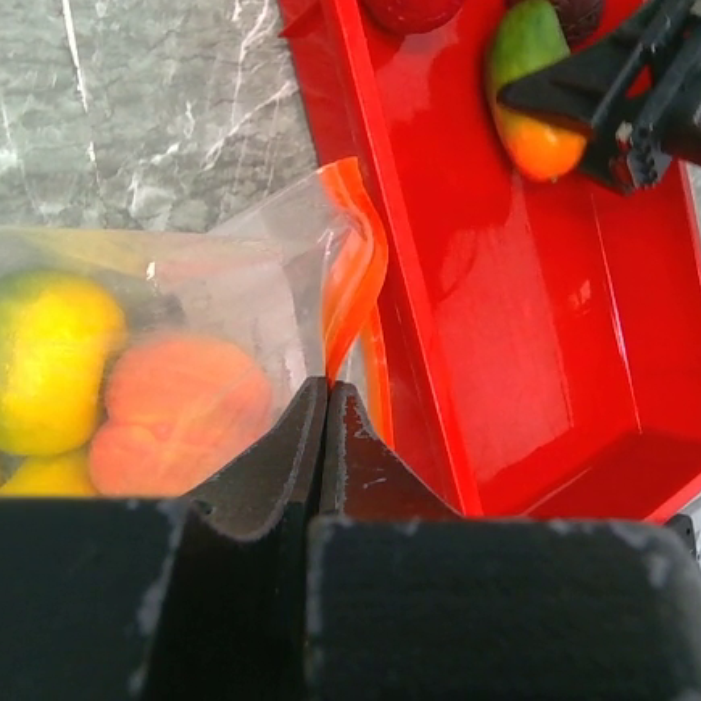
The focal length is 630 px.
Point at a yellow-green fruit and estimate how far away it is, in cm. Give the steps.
Location: (36, 335)
Endpoints: (0, 450), (61, 273)
Apparent span = sqrt((61 - 0)^2 + (450 - 273)^2) = 187 px
True span ≈ 7.6 cm
Depth = focal length * true span / apparent span = 630 * 7.6 / 187 = 25.6 cm
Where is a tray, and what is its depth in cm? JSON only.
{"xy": [559, 387], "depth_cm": 49.0}
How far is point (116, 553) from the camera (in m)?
0.032
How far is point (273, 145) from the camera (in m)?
0.364
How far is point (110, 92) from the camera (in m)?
0.314
